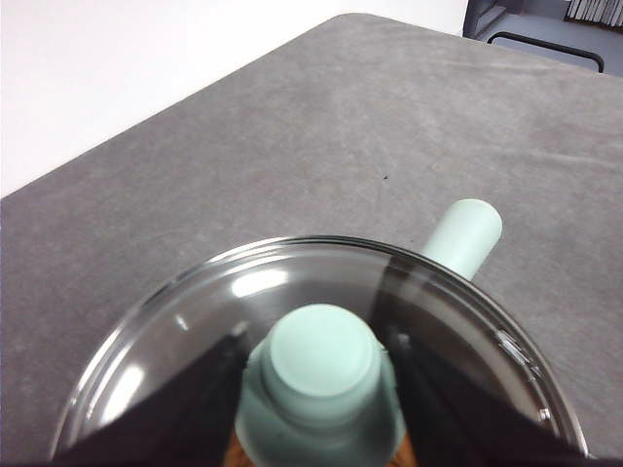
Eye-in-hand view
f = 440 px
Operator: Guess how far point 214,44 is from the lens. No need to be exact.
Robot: Its depth is about 0.57 m.
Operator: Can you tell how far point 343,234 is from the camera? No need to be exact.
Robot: 0.40 m.
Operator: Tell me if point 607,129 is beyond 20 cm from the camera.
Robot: Yes.
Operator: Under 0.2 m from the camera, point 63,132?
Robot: No.
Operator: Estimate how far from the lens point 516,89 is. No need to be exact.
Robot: 0.58 m or so.
